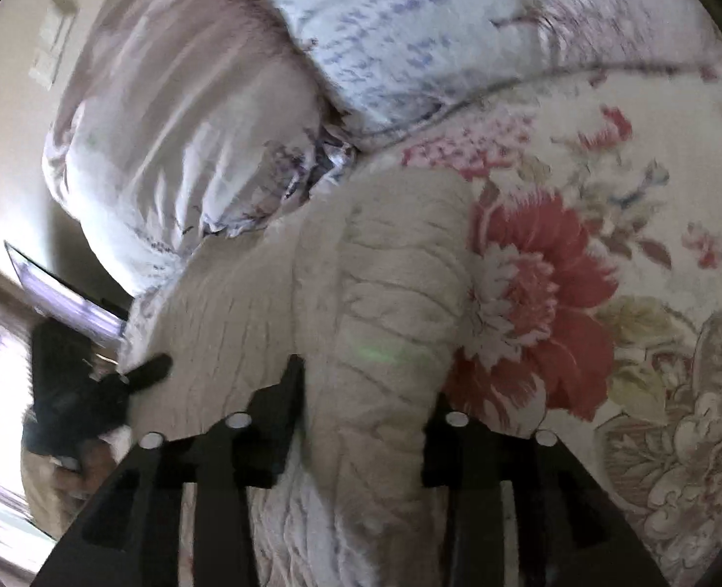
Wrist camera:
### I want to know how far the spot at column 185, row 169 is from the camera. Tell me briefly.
Looks like 23.3 cm.

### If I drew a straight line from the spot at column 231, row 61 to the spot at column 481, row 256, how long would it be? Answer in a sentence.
My estimate is 24.2 cm.

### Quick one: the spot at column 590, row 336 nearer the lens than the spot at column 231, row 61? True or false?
True.

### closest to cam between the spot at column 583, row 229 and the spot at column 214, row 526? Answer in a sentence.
That would be the spot at column 214, row 526.

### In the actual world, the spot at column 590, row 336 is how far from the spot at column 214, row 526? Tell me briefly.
Just about 13.4 cm.

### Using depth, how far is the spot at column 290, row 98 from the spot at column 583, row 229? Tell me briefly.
Roughly 22.9 cm.

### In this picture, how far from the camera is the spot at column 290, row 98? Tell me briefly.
Approximately 20.6 cm.

